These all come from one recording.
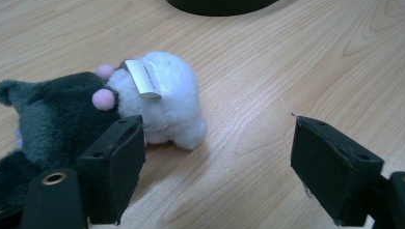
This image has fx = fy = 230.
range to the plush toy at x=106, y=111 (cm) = 11.3
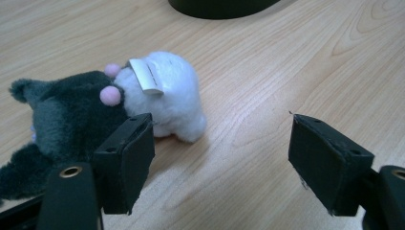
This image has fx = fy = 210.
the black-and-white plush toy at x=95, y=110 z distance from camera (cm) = 11.1
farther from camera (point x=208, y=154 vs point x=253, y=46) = point x=253, y=46
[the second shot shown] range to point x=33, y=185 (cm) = 10.4
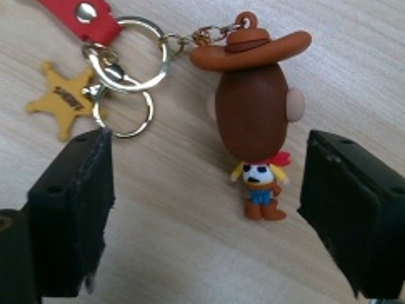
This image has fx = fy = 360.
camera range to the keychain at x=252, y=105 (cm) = 12.1
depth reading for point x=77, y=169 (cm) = 7.7
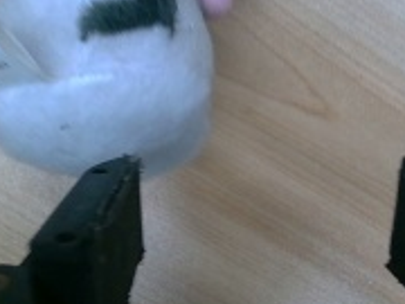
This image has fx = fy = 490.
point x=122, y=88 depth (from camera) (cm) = 9.6
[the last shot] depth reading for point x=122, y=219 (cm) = 8.1
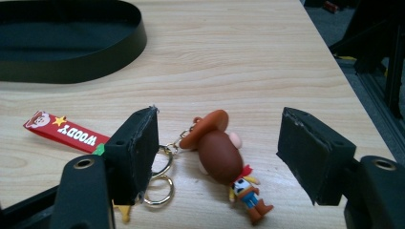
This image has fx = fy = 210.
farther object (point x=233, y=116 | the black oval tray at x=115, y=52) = black oval tray at x=115, y=52
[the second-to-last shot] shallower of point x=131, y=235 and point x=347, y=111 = point x=131, y=235
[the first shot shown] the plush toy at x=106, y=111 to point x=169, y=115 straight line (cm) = 3.2
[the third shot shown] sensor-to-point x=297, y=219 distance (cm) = 15.5
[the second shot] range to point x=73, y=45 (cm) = 22.7
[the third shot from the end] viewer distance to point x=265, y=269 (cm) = 15.4
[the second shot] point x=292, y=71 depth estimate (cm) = 17.7
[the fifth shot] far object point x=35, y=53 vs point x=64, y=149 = point x=35, y=53
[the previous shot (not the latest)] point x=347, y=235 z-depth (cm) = 14.8
